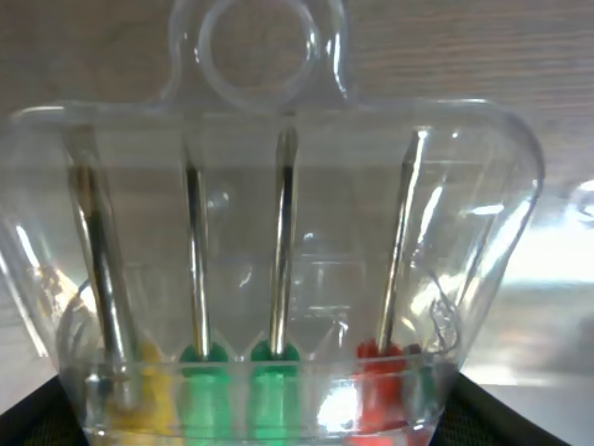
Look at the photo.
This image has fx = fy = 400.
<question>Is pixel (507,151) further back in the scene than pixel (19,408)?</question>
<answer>yes</answer>
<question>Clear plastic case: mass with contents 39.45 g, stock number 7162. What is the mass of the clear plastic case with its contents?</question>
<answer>The clear plastic case with its contents has a mass of 39.45 g.</answer>
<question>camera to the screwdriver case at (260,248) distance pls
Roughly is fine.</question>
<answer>13 centimetres</answer>
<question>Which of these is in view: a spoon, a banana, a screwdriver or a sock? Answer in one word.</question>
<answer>Screwdriver</answer>
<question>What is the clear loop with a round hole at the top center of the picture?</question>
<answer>A plastic hanging tab</answer>
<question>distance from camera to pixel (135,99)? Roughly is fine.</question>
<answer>12 centimetres</answer>
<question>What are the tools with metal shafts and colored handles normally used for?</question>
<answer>They are normally used for turning screws to tighten or loosen them.</answer>
